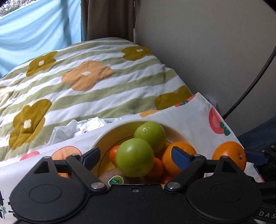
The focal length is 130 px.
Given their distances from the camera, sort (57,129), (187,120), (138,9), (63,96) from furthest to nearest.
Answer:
(138,9) > (63,96) > (57,129) > (187,120)

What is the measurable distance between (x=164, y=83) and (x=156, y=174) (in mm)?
533

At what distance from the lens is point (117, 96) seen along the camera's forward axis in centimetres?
55.5

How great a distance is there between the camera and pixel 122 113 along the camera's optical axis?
49.1 cm

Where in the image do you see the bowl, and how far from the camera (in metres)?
(110, 132), 0.213 metres

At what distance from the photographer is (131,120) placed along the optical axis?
0.23 m

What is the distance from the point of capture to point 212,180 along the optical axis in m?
0.06

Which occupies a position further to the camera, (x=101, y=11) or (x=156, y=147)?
(x=101, y=11)

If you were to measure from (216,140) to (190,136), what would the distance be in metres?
0.07

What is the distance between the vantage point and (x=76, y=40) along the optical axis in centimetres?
104.6

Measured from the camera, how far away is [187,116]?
0.956 feet

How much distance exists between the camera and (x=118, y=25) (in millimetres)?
1019

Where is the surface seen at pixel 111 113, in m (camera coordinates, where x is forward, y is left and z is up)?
(0.495, 0.096, 0.024)

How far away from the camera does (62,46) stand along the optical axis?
1.01 metres

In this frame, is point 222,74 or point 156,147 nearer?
point 156,147

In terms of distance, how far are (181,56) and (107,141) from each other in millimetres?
827

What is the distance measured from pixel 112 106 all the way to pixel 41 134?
1.022 ft

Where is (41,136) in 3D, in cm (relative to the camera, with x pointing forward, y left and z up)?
(38.4, 35.5, -6.4)

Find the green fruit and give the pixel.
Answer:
[135,157]
